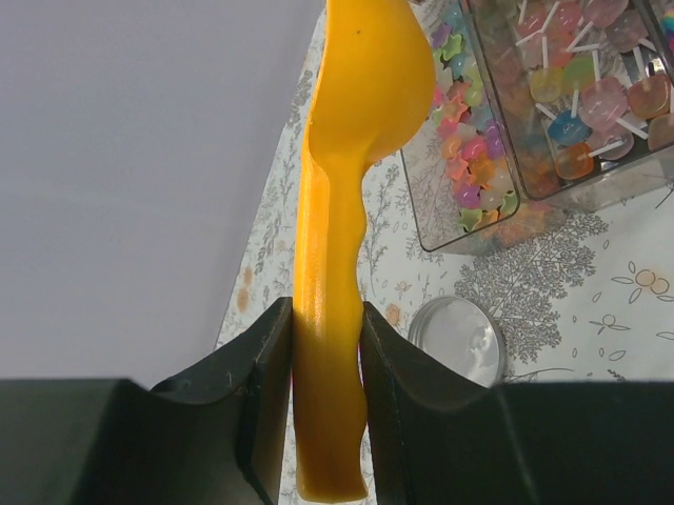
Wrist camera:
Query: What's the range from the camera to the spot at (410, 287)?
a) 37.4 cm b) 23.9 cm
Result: a) 37.4 cm
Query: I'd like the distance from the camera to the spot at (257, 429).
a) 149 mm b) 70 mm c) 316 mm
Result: b) 70 mm
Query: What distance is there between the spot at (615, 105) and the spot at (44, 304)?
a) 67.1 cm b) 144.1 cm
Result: a) 67.1 cm
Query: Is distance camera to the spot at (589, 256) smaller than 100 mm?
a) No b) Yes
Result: a) No
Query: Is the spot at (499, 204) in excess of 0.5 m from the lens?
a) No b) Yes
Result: a) No
